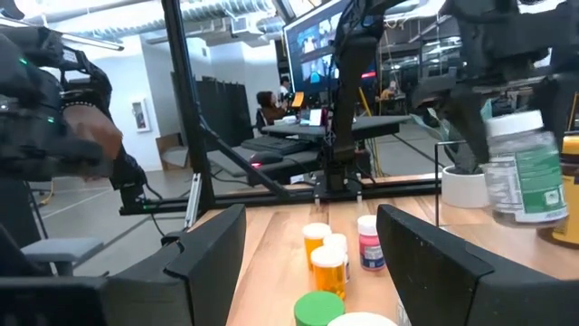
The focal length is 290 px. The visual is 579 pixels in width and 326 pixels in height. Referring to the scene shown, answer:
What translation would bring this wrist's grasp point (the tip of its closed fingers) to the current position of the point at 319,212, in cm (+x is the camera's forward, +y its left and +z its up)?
(59.3, -6.3, -9.4)

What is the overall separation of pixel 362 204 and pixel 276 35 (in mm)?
4590

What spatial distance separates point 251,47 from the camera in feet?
15.571

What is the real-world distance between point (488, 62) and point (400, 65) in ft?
14.562

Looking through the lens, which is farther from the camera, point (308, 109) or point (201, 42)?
point (201, 42)

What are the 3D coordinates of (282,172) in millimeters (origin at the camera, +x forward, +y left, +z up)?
(970, 21, -24)

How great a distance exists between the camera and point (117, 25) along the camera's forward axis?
4015 millimetres

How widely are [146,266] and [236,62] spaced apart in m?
5.045

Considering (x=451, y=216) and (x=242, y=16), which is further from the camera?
(x=242, y=16)

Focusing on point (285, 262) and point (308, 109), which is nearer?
point (285, 262)

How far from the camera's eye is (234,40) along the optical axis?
470.0 cm

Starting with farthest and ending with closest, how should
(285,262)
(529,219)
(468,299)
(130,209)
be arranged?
(130,209), (285,262), (529,219), (468,299)

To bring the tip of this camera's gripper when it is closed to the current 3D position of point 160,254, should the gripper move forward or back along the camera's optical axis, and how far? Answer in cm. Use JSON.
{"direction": "back", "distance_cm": 4.2}

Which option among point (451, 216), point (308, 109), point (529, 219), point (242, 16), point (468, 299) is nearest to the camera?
point (468, 299)

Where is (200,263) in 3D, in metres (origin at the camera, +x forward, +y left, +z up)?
(0.064, 0.019, -0.022)

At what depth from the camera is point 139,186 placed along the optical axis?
86.3 cm

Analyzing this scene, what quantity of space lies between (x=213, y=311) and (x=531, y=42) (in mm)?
347

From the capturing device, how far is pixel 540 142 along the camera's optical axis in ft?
0.928

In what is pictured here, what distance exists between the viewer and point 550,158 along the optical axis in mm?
282

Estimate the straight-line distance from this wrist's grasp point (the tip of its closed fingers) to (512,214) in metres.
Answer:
0.289

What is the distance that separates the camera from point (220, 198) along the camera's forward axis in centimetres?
84.4

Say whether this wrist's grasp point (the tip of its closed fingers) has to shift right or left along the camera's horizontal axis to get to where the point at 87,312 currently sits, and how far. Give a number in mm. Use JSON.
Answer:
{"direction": "left", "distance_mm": 35}

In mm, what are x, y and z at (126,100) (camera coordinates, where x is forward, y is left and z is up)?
(4504, 2513, 988)

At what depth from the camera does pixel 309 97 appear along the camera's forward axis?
1.382m

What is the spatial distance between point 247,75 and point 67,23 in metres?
2.512

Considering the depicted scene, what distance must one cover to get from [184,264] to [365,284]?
0.412 meters

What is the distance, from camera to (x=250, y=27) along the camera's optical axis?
4.685m
